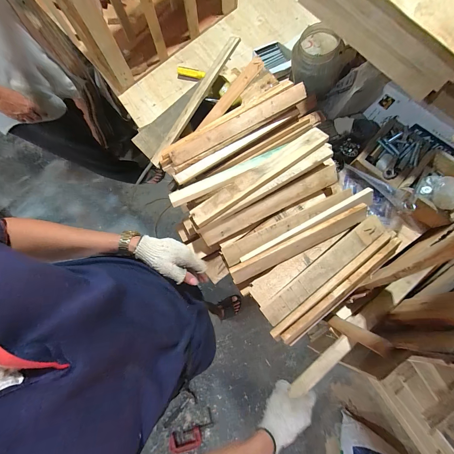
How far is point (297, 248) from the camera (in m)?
0.524
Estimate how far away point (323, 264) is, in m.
0.528
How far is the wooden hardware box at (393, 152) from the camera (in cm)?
59.1
